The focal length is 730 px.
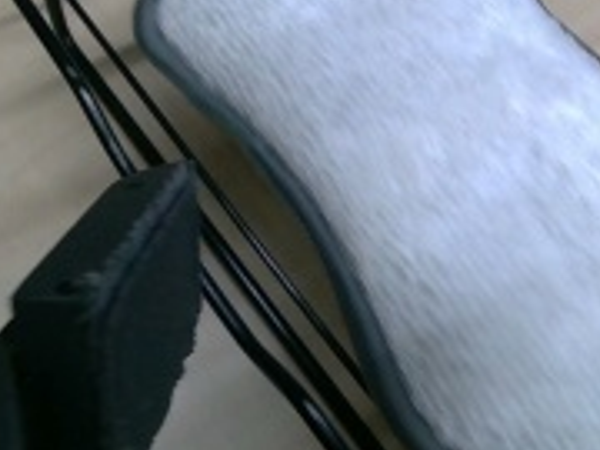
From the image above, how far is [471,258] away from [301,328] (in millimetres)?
57

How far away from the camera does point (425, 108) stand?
152mm

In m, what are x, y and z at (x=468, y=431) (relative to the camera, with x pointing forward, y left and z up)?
(0.125, -0.029, -0.035)

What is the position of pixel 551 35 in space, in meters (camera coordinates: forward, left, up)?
(0.165, -0.060, 0.045)

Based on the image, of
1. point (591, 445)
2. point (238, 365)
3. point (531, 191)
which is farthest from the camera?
point (238, 365)

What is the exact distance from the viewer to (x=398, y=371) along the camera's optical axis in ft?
0.427

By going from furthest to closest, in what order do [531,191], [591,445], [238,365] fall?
[238,365] → [531,191] → [591,445]

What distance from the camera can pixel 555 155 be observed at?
14.9cm

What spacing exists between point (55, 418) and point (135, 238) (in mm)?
19

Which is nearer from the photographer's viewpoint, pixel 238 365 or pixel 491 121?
pixel 491 121

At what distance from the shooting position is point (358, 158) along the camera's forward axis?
0.147 meters

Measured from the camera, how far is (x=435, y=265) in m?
0.138

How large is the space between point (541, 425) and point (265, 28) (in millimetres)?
99

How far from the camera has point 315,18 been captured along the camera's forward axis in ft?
0.526

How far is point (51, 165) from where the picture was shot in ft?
0.645

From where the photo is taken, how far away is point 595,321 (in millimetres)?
133

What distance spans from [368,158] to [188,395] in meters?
0.070

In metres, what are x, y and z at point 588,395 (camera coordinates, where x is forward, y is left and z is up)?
(0.127, -0.051, -0.030)

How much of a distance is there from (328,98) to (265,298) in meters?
0.056

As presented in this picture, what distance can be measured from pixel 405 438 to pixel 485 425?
1.4cm

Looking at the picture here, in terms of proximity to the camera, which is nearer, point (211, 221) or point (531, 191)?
point (531, 191)

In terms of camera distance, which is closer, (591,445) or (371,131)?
(591,445)

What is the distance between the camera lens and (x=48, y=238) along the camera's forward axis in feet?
0.614
